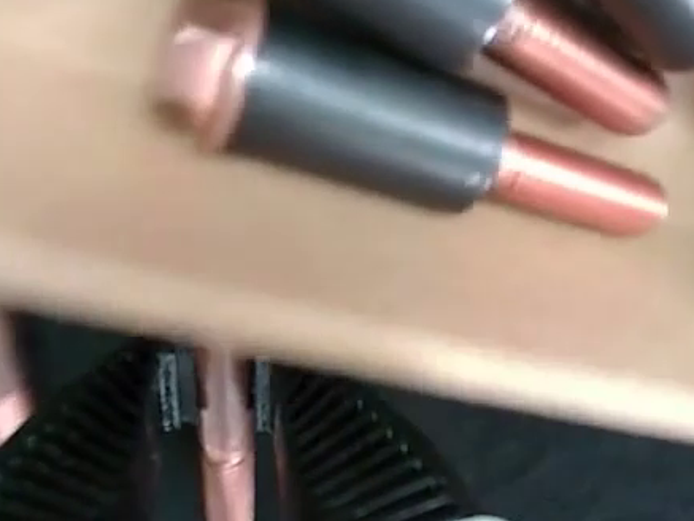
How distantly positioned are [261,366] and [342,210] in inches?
1.51

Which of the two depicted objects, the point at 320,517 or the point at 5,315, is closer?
the point at 320,517

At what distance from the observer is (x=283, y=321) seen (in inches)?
2.92

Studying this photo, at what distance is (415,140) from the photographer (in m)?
0.091

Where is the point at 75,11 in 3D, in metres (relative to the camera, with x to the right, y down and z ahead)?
(-0.038, -0.035, 0.098)

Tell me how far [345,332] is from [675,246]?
0.067 m

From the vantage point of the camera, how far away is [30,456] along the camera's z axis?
0.089 metres

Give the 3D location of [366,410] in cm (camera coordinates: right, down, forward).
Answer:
(0.3, 2.1, 10.4)

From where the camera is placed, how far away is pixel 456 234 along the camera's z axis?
0.325 ft

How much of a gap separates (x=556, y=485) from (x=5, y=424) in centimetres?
10.5

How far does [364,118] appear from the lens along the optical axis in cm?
8.9

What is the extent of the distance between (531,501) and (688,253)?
0.195ft

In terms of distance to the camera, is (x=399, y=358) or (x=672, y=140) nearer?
(x=399, y=358)

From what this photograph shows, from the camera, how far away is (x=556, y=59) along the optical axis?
92mm

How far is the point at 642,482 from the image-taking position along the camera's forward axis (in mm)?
144

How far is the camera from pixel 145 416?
10.2 centimetres
